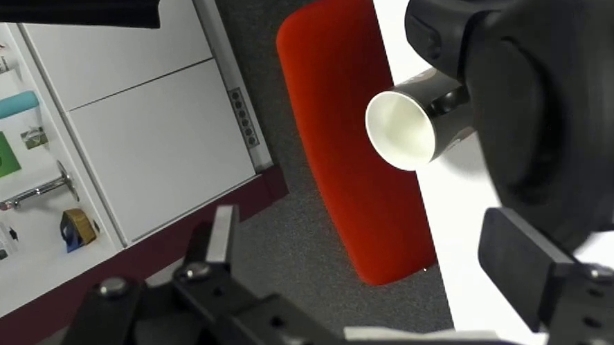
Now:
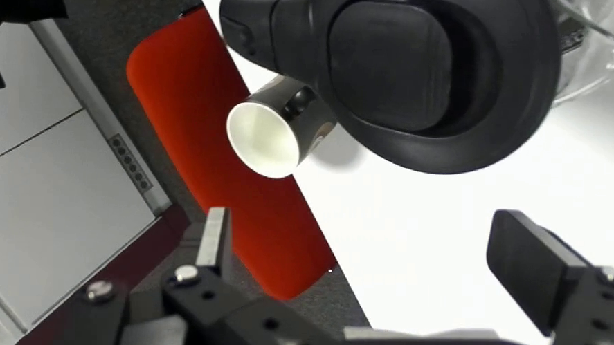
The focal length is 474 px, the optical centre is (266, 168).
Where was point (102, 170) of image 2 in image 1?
[217, 118]
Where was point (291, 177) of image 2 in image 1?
[414, 172]
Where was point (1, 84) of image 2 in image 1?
[157, 25]
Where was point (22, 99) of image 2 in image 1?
[161, 39]
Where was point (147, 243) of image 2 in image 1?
[243, 196]
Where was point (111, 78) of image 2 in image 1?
[245, 33]
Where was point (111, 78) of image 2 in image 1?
[244, 33]
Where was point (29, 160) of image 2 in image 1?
[158, 95]
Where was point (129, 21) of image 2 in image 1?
out of view
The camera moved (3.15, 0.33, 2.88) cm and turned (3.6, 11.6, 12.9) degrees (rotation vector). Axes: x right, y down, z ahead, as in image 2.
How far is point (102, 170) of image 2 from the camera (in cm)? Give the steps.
Match in image 1: (217, 118)
Lens distortion: small
Without the rotation = (217, 118) rotated by (-3.6, -11.6, -12.9) degrees = (111, 170)
Parallax in x = 111 - 102 = 9 px, too small to triangulate
Depth ~ 208.0 cm
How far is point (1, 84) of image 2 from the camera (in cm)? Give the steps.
Match in image 1: (157, 25)
Lens distortion: small
Without the rotation = (157, 25) rotated by (-3.6, -11.6, -12.9) degrees = (24, 88)
Parallax in x = 24 - 1 = 23 px
Pixels from centre = 24 - 266 = -242 px
Depth = (focal length * move right - pixels from centre * move ahead) / parallax = (474 * 3.15 - (-242) * 2.88) / 23 = (1493.1 - (-696.96)) / 23 = 2190.06 / 23 = 95.2 cm
